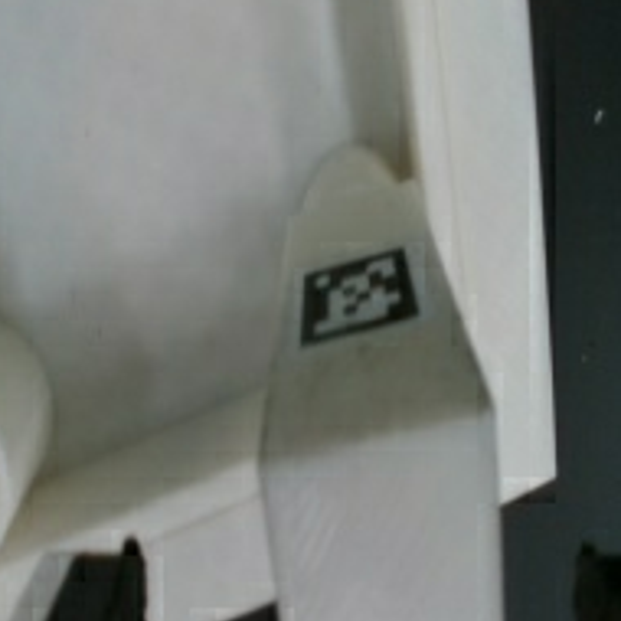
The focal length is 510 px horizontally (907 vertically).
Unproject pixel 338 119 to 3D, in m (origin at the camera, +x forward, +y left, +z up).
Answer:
(0.144, -0.008, 0.030)

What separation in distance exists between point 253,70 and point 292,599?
9.4 cm

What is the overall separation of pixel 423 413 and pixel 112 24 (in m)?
0.111

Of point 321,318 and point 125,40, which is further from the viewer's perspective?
point 125,40

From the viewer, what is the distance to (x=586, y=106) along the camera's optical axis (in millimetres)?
146

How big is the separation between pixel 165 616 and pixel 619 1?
15.9 cm

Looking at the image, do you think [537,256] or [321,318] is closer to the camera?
[321,318]

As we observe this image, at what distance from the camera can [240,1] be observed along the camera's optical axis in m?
0.138

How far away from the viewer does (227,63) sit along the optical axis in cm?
14.1

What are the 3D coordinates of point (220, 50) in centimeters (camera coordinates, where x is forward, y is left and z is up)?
(14.0, 2.4, 3.9)

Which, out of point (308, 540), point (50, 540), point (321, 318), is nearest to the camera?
point (308, 540)

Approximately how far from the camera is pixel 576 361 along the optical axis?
163mm

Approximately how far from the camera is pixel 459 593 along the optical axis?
6.9 centimetres

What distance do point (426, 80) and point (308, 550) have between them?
73 mm

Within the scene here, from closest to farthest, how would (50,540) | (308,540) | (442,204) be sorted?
(308,540) < (442,204) < (50,540)

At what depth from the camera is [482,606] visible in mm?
70

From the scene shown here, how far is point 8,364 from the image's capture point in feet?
0.490

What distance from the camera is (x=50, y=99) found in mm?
143

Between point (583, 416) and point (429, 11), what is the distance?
101mm

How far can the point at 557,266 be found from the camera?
15.7 cm

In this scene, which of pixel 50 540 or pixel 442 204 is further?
pixel 50 540

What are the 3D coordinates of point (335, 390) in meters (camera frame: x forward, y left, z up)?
(0.074, -0.004, -0.007)
